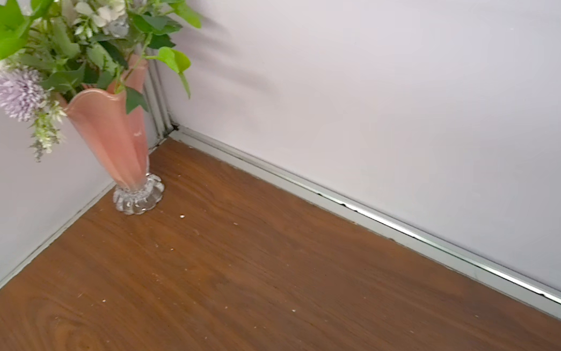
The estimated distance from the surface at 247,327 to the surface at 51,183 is 394 millimetres.
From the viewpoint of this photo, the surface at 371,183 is 573 millimetres away.
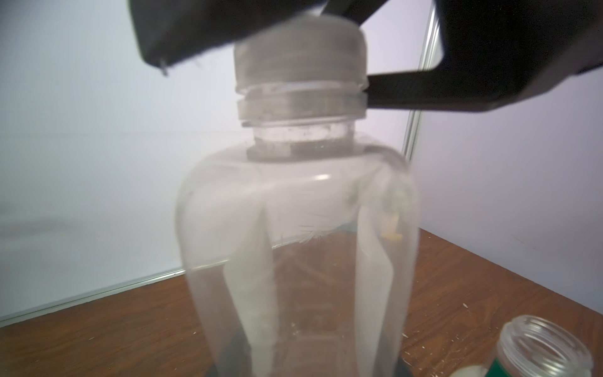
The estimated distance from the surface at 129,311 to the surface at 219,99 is 424 millimetres.
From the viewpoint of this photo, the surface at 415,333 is 362 millimetres away.
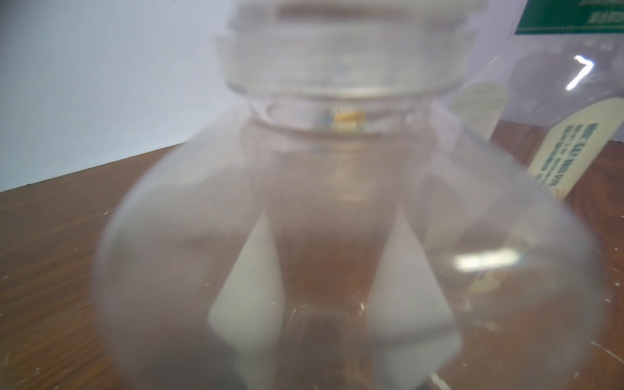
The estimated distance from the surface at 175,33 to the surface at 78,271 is 406 millimetres.
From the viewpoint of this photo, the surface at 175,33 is 396 millimetres away.
